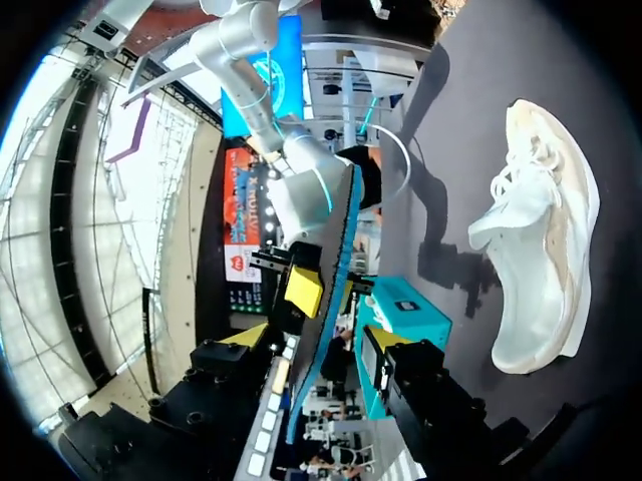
What's the depth of the spot at (262, 287) in this frame?
1: 12.9 meters 2: 6.4 meters 3: 26.0 meters
2
how far is the spot at (205, 170) from the spot at (448, 285) in real life
1: 18.2 meters 2: 6.3 meters 3: 8.9 meters 4: 12.7 meters
2
I'd like to know the distance between the spot at (185, 164) and the spot at (198, 122).
1: 1.3 meters 2: 0.7 meters
1
